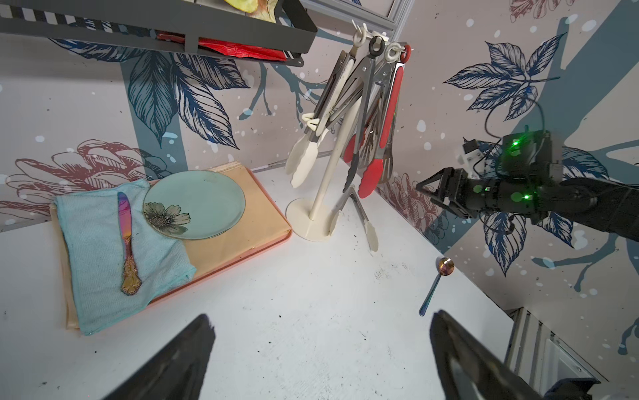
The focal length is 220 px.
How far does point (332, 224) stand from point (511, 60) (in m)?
0.550

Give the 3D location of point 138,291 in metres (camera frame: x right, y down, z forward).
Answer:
(-0.285, 0.143, 0.357)

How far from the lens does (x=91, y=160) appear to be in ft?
1.421

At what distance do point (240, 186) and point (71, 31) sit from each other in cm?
39.2

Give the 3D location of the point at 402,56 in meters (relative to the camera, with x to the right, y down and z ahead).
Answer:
(0.127, -0.196, 0.337)

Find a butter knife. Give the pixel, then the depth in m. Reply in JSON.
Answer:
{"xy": [124, 228], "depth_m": 0.420}

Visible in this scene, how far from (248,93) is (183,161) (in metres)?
0.228

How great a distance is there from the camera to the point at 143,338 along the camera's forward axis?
1.086 ft

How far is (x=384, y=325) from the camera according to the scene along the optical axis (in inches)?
18.13

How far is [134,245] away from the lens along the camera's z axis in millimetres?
405

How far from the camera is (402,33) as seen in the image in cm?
67.1

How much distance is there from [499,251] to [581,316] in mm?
199

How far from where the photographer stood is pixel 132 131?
45.5cm

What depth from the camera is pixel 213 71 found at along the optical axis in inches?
19.36

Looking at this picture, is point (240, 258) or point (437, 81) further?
point (437, 81)

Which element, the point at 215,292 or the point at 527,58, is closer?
the point at 215,292

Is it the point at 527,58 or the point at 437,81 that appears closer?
the point at 527,58

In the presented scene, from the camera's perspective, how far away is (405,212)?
2.672ft
